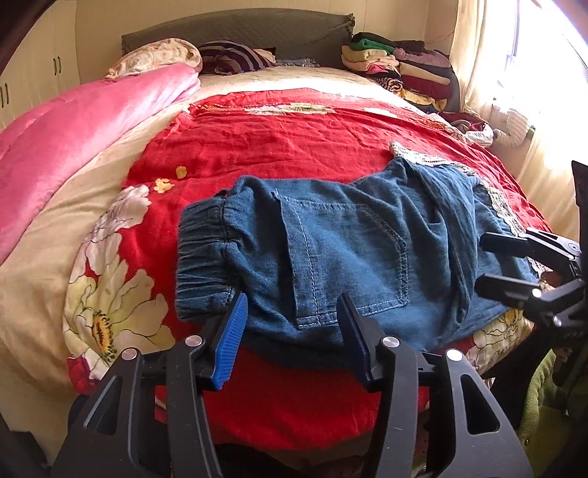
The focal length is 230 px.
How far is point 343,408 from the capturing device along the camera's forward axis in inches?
5.10

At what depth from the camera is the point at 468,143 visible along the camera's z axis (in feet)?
1.548

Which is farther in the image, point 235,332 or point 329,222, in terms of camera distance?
point 329,222

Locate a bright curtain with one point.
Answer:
[515, 92]

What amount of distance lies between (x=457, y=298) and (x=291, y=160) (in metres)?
0.258

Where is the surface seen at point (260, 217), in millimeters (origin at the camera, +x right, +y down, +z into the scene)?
(-22, -17, 155)

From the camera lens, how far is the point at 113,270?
0.163 meters

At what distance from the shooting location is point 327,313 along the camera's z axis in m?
0.132

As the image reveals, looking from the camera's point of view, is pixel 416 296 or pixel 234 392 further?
pixel 416 296

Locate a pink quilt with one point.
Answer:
[74,132]

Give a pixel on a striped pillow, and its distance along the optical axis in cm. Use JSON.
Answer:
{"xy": [232, 57], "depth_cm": 105.6}

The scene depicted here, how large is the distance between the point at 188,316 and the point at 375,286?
0.445 feet

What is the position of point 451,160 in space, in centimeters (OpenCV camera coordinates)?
(35.5, -18.3, 38.5)

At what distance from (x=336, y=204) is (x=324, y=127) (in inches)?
10.13

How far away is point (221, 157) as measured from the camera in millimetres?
296

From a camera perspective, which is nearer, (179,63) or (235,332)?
(235,332)

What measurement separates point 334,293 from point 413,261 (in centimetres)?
9.3

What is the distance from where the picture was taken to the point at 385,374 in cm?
6.2

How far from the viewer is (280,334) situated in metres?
0.122

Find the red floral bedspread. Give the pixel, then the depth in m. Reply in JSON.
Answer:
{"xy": [276, 147], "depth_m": 0.309}

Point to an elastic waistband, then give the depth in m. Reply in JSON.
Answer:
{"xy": [200, 265], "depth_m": 0.131}

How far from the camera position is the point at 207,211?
14.6cm
